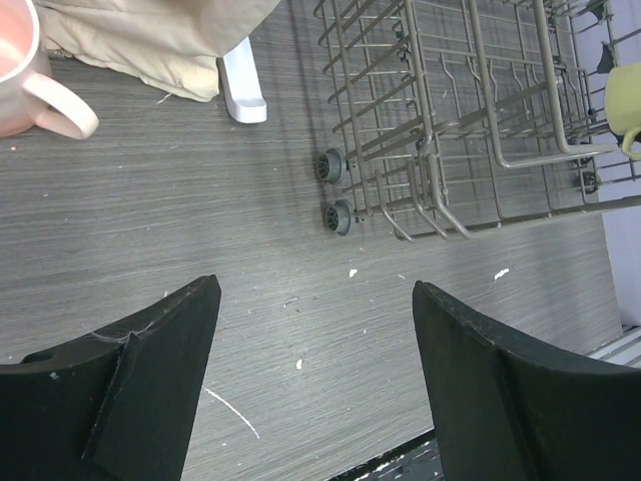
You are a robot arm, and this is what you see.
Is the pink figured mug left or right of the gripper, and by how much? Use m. Left: 0.170 m
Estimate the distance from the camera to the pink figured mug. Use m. 0.227 m
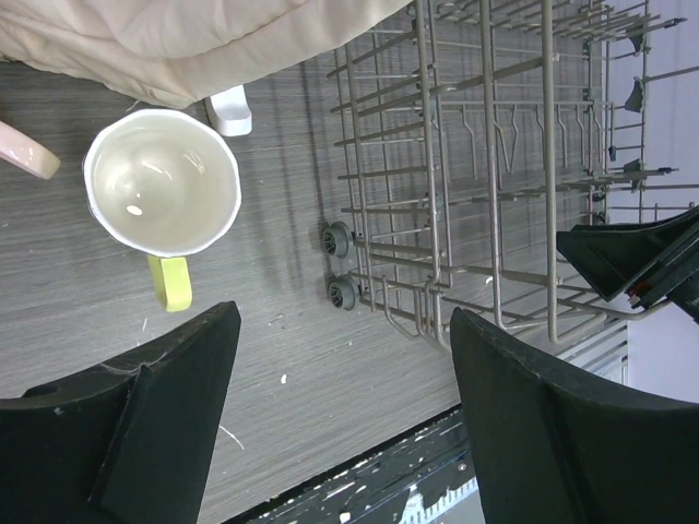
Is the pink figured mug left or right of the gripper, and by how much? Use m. Left: 0.176 m
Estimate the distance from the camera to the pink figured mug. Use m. 0.227 m
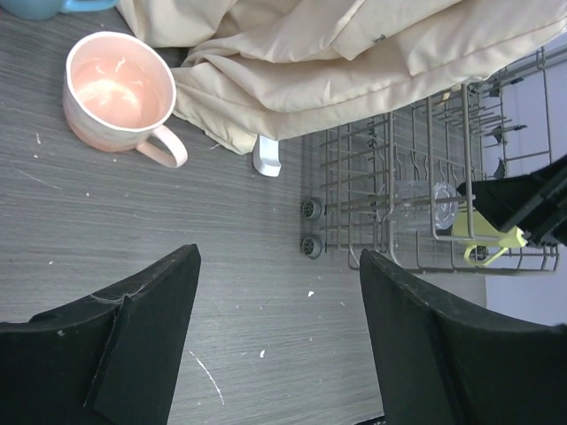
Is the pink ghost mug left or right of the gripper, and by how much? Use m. Left: 0.173 m
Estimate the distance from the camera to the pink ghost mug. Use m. 0.365 m
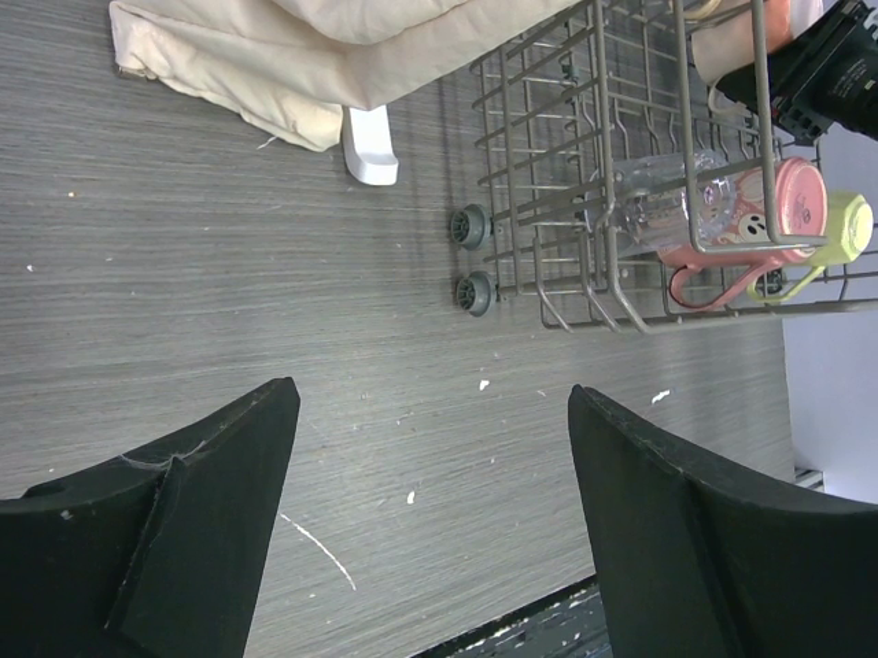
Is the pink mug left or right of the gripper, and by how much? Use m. Right: 0.299 m
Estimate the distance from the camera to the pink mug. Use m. 0.433 m
